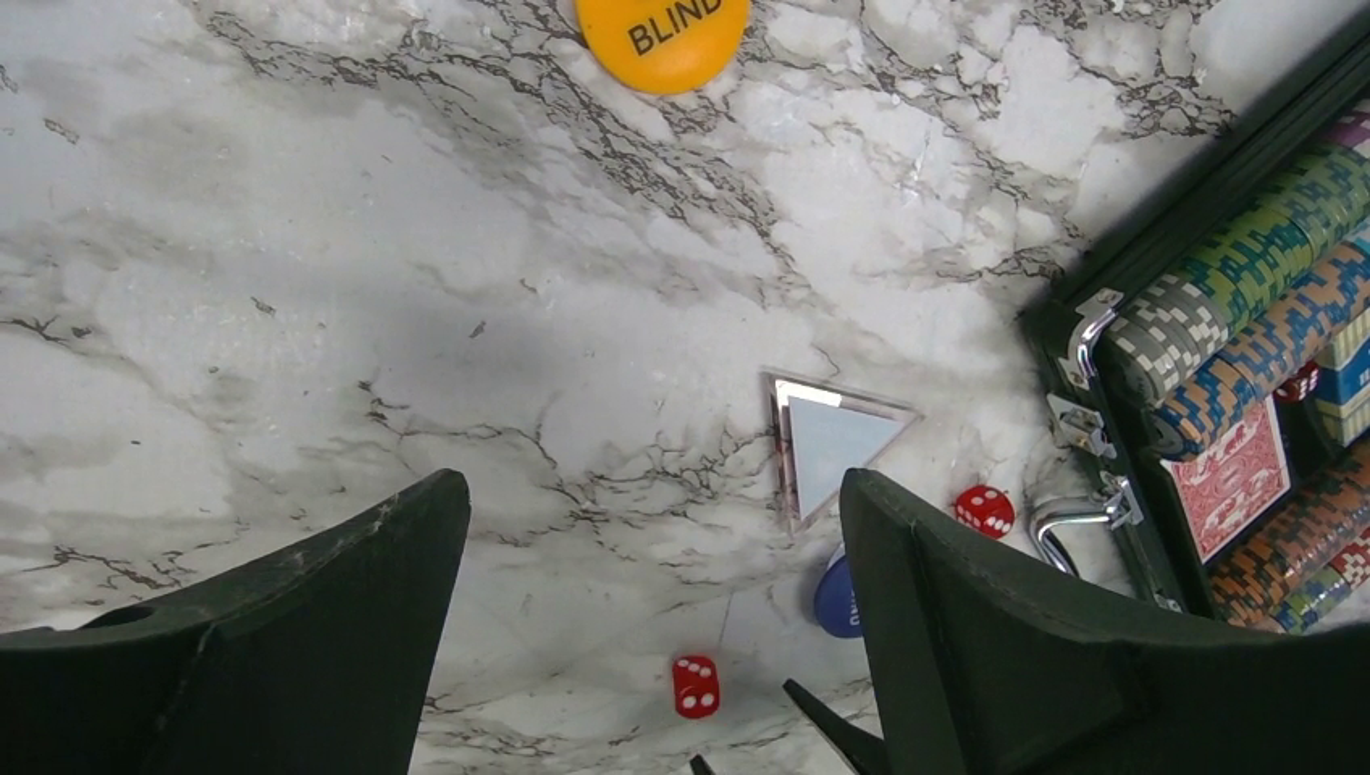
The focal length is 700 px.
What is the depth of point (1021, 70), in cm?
23.5
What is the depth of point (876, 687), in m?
0.12
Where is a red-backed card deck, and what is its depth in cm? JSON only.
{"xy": [1235, 480], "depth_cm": 33.1}
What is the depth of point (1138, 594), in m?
0.38
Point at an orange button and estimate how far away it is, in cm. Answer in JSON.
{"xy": [663, 41], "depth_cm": 19.0}
